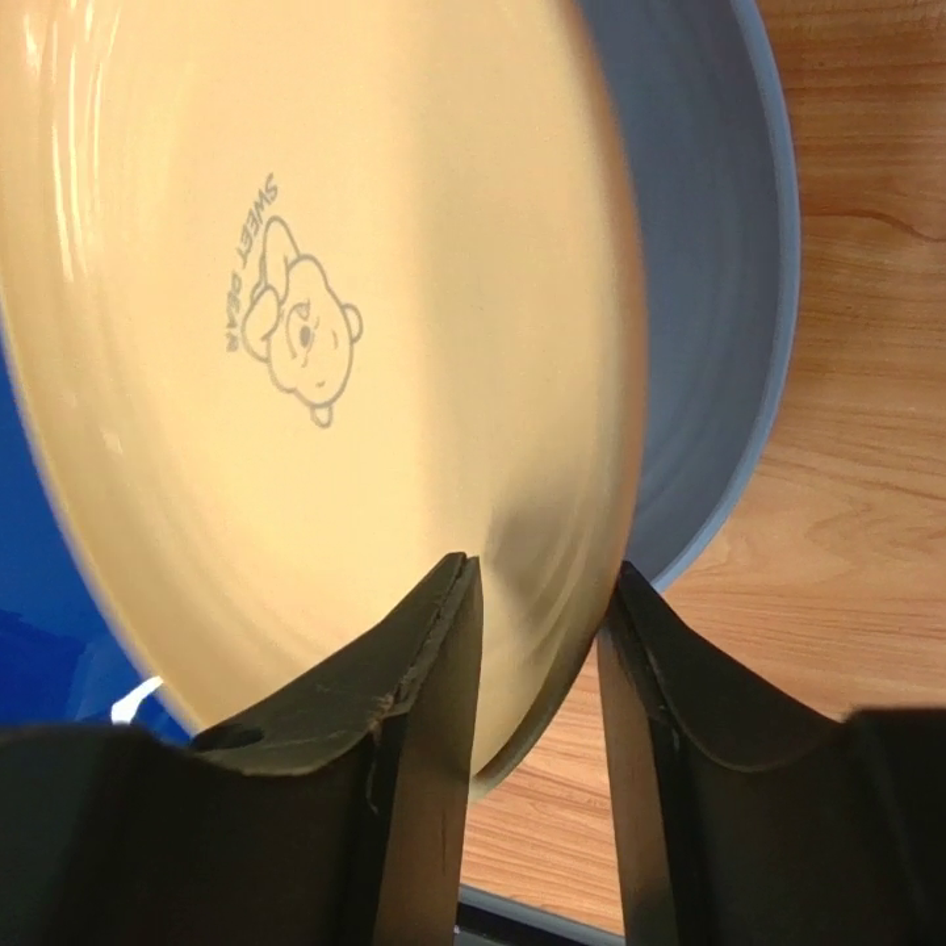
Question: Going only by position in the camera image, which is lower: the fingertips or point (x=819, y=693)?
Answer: point (x=819, y=693)

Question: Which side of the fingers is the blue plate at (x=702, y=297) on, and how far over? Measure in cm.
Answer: right 3.6 centimeters

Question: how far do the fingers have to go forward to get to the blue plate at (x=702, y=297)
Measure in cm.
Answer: about 6.3 centimeters

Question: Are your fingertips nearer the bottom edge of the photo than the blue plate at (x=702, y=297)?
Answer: yes

